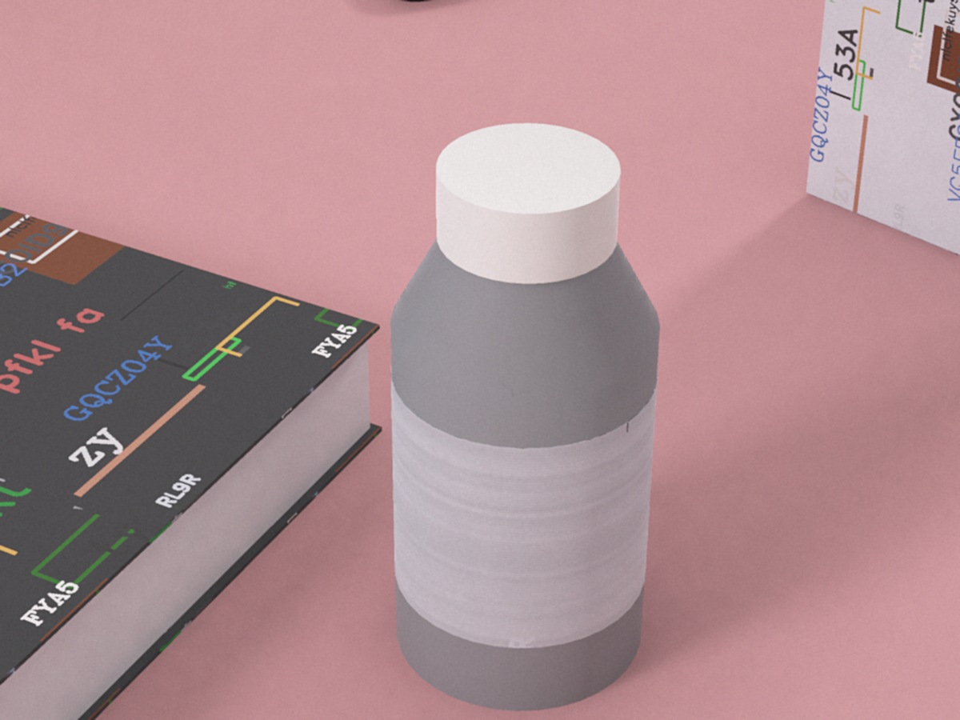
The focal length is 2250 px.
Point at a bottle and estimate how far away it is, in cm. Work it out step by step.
Location: (522, 426)
Endpoints: (525, 123), (525, 710)
Size in pixels = 710 − 123 = 587 px
True size ≈ 10.5 cm
Distance from the camera = focal length × true size ÷ size in pixels = 2250 × 10.5 ÷ 587 = 40.2 cm
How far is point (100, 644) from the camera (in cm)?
39.9
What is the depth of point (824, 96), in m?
0.54
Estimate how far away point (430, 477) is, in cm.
38.1
